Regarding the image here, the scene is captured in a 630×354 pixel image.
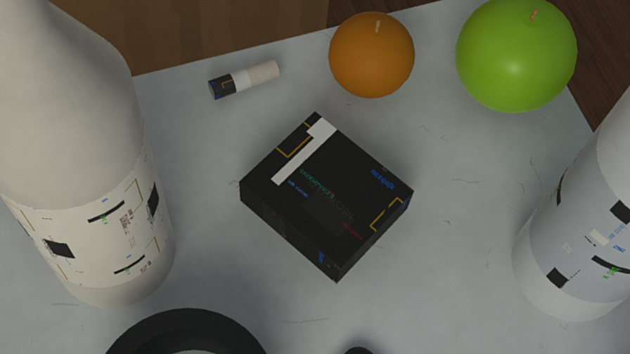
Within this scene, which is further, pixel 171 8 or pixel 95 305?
pixel 171 8

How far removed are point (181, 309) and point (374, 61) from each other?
205mm

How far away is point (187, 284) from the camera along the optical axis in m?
0.50

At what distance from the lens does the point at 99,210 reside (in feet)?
1.22

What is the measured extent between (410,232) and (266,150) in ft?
0.37

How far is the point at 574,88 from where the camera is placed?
1357mm

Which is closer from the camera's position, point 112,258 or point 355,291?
point 112,258

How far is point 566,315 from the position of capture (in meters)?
0.50

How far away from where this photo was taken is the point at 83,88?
0.31 meters

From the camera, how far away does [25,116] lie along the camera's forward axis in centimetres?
30.7

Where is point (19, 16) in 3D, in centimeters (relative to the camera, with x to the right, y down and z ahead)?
(-10.2, -5.6, 27.5)

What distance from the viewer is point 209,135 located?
55.0 centimetres

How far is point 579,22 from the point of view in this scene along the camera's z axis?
1421mm

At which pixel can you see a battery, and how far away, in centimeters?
(244,79), 55.6 centimeters

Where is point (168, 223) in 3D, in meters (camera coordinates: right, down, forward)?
(-0.087, 0.028, 0.471)

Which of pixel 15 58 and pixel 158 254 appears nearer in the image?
pixel 15 58

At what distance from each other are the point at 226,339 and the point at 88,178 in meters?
0.14

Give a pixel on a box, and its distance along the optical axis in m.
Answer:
(325,196), 0.501 m

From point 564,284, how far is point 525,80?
136 mm
